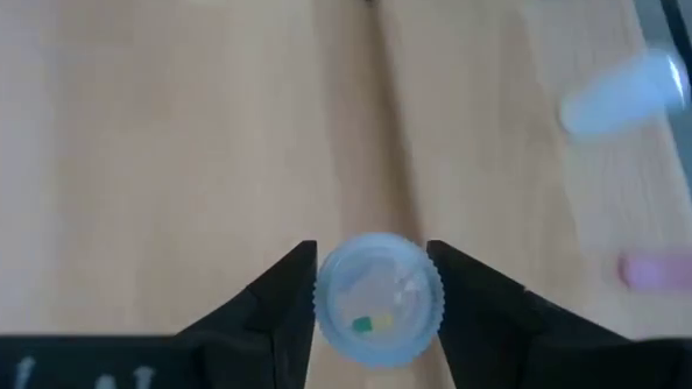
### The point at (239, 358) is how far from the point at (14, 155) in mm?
297

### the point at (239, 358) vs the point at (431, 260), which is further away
point at (431, 260)

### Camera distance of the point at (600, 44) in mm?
281

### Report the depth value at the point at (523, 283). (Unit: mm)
237

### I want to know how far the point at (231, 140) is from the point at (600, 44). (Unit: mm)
280

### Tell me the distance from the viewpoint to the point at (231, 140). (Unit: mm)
273

